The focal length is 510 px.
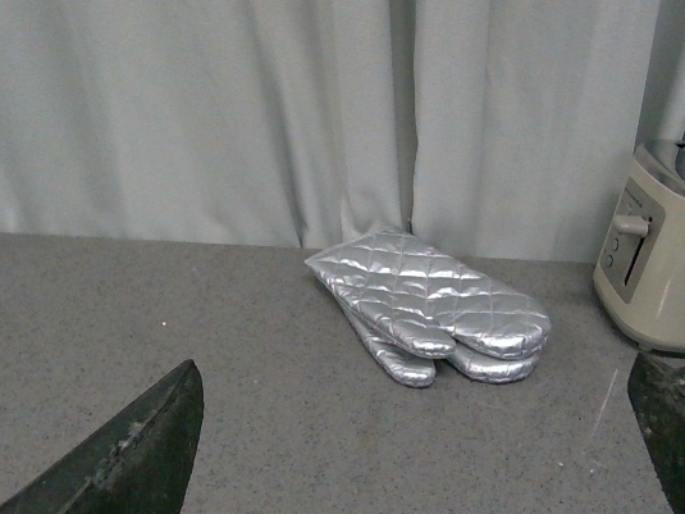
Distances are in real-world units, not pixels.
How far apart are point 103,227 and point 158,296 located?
19.6 centimetres

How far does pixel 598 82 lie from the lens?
21.91 inches

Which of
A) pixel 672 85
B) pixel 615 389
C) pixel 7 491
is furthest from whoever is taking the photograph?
pixel 672 85

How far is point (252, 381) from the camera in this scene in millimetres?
492

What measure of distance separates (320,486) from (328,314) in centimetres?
22.5

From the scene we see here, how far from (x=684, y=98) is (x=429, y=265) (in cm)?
33.6

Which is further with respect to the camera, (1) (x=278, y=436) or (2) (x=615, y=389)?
(2) (x=615, y=389)

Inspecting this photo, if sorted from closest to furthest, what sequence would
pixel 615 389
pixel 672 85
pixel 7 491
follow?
1. pixel 7 491
2. pixel 615 389
3. pixel 672 85

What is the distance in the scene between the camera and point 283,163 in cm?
66.8

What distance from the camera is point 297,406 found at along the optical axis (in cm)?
46.2

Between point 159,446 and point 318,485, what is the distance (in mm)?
344

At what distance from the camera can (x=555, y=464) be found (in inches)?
15.96

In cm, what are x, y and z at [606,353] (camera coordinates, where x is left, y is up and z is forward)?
(-28.0, -10.2, 52.5)

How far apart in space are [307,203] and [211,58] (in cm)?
20.9

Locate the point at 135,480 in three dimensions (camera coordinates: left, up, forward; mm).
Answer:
(30, -32, 73)

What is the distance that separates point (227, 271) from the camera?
2.171 feet

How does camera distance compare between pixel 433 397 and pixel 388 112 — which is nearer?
pixel 433 397

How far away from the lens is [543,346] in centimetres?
53.9

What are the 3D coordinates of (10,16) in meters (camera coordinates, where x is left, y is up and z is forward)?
(0.373, 0.271, 0.597)

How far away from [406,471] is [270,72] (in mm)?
460

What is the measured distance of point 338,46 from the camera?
1.858 ft

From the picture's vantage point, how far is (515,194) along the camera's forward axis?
649 millimetres

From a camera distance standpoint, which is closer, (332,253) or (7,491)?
(7,491)
